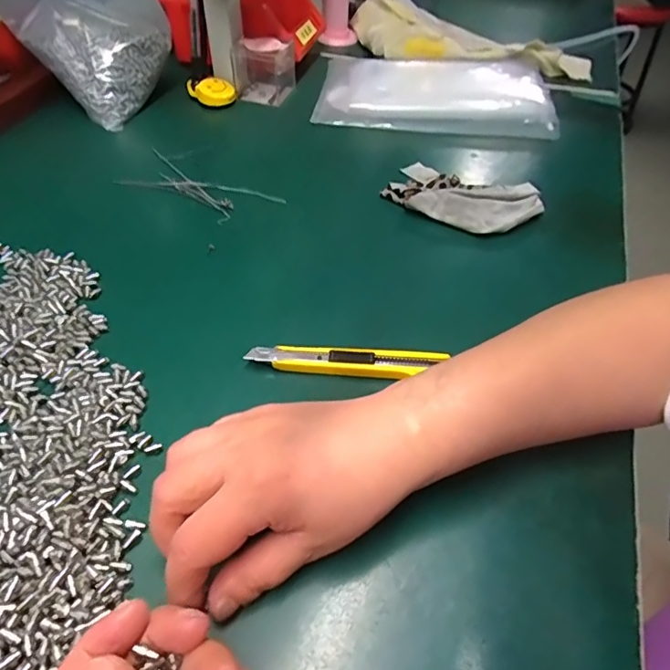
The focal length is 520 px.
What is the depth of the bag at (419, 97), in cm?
60.1
